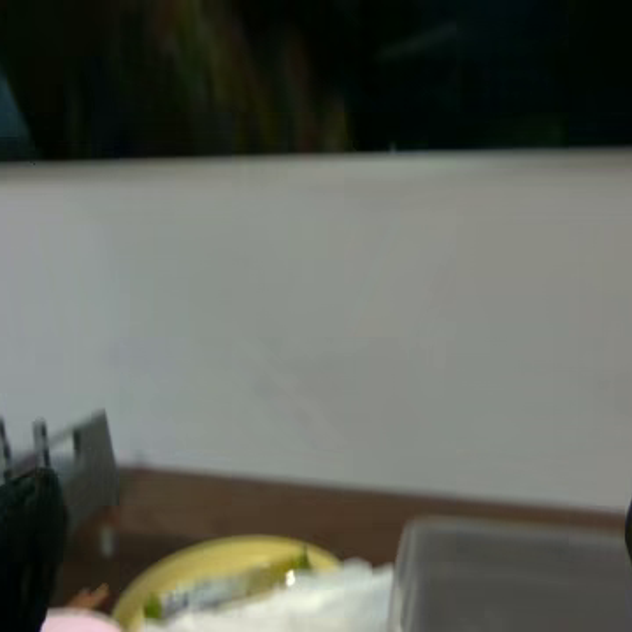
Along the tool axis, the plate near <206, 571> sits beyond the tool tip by 275 mm.
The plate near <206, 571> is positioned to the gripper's left.
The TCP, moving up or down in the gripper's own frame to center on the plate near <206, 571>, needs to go 328 mm down.
